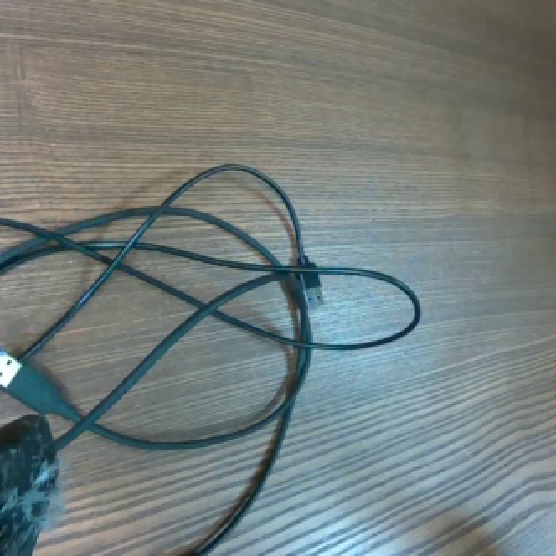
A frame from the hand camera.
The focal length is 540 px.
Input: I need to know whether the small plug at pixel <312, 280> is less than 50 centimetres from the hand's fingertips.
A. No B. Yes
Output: B
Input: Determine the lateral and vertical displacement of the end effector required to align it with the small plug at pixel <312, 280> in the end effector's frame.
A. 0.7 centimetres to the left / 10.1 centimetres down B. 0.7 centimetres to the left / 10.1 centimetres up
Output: A
